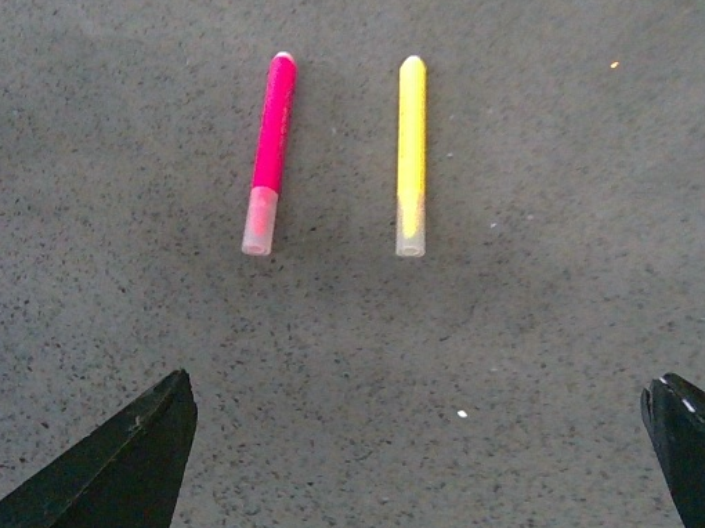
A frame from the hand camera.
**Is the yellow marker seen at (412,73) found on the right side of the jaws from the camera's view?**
yes

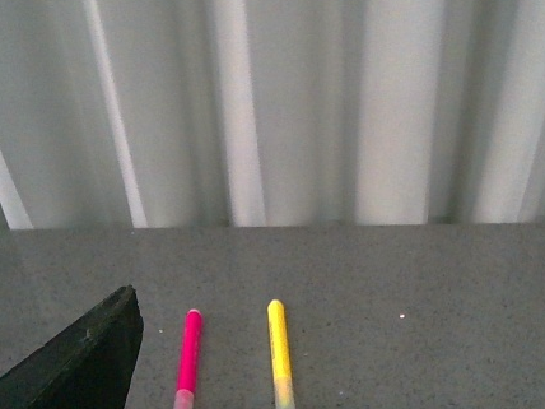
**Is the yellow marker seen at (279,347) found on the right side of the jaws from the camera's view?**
no

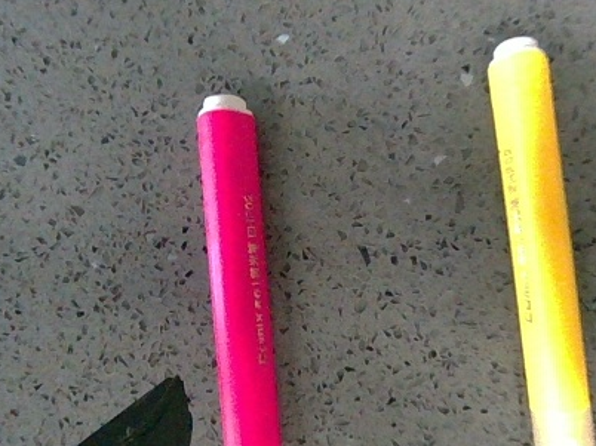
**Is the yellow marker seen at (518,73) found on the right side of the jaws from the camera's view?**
yes

